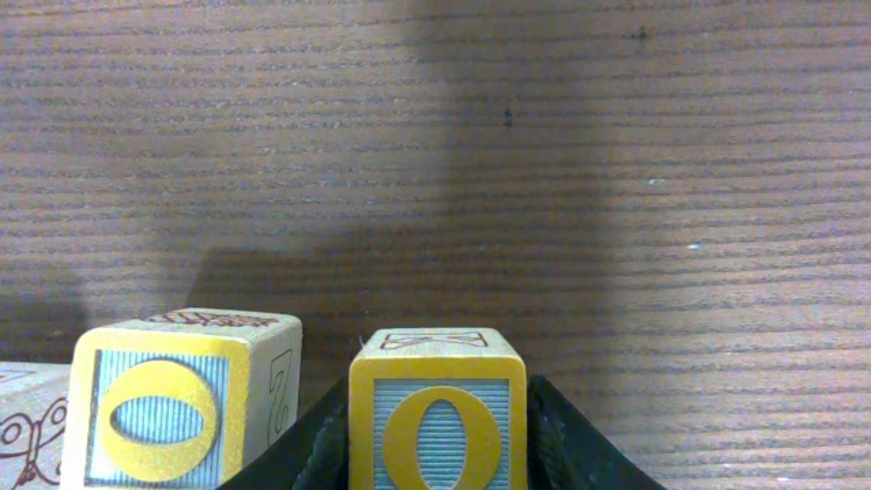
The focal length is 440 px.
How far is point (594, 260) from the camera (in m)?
0.104
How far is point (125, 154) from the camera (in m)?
0.104
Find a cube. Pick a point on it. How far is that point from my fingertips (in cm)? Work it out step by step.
Where the fingertips would meet: at (434, 402), depth ≈ 9.5 cm
Cube: at (437, 379), depth ≈ 7.5 cm
Forward = object depth - fingertip depth = 7.5 - 9.5 = -2.0 cm
Right of the fingertips ≈ 0.1 cm
Down from the fingertips ≈ -1.1 cm
Total distance = sqrt(forward^2 + right^2 + down^2) = sqrt((-2.0)^2 + 0.1^2 + (-1.1)^2) = 2.3 cm
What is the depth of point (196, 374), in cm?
7.3
